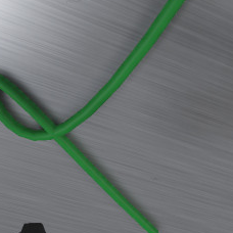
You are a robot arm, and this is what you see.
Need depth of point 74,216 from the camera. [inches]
approx. 7.6in
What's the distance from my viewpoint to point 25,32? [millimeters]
approx. 141mm
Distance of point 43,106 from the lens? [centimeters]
approx. 15.8cm
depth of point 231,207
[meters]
approx. 0.179m
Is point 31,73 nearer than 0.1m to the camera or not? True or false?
false
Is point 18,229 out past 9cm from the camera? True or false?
true
